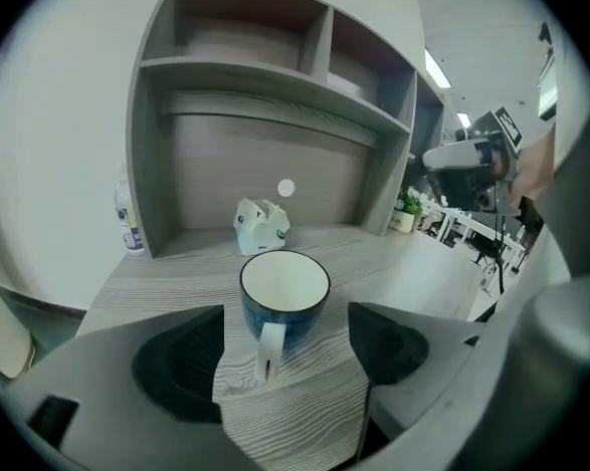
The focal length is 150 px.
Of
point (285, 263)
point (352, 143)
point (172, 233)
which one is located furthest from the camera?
point (352, 143)

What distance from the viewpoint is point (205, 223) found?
0.362 meters

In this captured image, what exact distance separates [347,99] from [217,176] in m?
0.335

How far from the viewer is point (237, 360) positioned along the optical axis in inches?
5.06

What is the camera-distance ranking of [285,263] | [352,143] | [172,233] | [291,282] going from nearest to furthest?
[291,282] → [285,263] → [172,233] → [352,143]

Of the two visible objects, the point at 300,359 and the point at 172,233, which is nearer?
the point at 300,359

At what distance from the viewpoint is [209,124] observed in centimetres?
26.0

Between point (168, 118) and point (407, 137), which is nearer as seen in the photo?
point (168, 118)

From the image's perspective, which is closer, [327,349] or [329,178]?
[327,349]

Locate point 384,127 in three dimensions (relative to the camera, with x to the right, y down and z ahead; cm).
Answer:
(25.9, -30.7, 34.0)

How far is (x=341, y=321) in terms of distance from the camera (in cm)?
19.1

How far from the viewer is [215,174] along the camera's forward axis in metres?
0.319

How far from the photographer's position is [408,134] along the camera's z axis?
1.075ft

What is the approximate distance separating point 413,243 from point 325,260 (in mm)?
392

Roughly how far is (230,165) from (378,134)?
0.475m

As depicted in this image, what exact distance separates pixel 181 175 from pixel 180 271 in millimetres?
225

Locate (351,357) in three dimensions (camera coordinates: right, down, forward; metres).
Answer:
(0.067, 0.144, 0.147)

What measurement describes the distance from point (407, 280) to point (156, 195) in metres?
0.562

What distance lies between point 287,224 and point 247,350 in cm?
27.8

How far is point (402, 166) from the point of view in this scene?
373mm

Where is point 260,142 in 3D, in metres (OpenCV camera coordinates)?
(-0.081, -0.226, 0.324)

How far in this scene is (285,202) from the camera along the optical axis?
428 millimetres

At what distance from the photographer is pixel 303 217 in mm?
474
